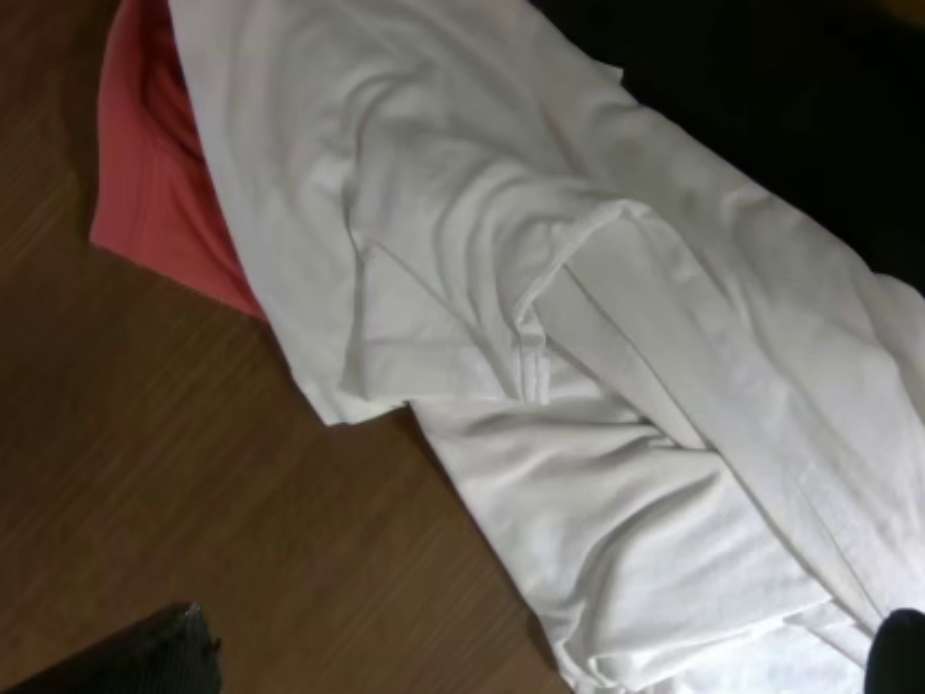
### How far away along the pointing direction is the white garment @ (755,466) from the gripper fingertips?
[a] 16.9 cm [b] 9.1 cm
a

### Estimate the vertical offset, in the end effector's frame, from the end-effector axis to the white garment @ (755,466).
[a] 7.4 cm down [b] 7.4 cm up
a

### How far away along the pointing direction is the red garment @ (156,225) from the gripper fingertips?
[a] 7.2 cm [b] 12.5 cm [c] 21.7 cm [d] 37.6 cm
c

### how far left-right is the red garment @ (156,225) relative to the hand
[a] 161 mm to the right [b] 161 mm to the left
b

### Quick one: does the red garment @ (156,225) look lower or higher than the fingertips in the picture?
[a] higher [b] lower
a

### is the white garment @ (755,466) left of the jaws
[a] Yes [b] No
b

